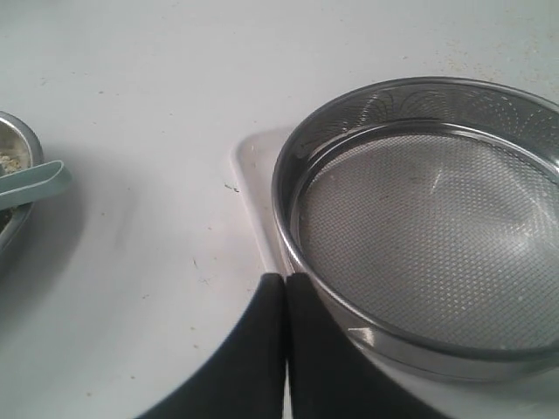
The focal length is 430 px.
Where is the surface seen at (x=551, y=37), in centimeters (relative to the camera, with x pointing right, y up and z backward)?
(30.4, 16.9, -48.2)

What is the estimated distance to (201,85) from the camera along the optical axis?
1.408 feet

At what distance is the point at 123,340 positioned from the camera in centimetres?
24.4

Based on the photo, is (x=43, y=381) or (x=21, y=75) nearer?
(x=43, y=381)

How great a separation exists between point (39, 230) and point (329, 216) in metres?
0.202

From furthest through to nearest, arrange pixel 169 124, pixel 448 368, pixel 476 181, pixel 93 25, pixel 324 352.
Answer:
pixel 93 25, pixel 169 124, pixel 476 181, pixel 448 368, pixel 324 352

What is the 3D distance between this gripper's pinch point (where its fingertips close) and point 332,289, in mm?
100

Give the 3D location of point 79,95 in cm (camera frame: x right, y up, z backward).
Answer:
(-19.4, 9.2, -42.2)

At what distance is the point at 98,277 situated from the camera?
0.273 m

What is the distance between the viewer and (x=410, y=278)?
0.262 meters

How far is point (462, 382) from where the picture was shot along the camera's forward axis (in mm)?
222

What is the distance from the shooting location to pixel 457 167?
33.2cm

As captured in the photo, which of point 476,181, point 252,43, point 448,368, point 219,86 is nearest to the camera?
point 448,368

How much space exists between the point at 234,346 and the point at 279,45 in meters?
0.448

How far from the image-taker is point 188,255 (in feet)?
0.930

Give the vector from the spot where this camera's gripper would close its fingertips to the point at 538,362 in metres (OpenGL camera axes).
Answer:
(0.109, -0.042, -0.065)

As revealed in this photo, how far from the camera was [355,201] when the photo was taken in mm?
308

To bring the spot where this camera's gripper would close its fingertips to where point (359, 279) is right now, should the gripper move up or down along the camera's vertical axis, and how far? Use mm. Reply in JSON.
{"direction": "down", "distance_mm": 23}

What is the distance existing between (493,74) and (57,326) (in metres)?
0.431

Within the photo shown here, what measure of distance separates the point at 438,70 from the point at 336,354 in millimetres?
420

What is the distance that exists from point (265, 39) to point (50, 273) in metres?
0.341

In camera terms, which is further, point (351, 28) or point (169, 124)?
point (351, 28)

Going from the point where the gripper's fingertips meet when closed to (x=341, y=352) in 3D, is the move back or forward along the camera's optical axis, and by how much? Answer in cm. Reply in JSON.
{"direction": "back", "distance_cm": 4.2}

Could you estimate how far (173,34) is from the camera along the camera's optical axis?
1.671 feet

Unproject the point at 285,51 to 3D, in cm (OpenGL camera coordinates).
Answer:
(0.8, 15.2, -47.3)

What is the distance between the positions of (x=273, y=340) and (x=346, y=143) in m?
0.261

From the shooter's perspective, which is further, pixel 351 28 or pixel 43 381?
pixel 351 28
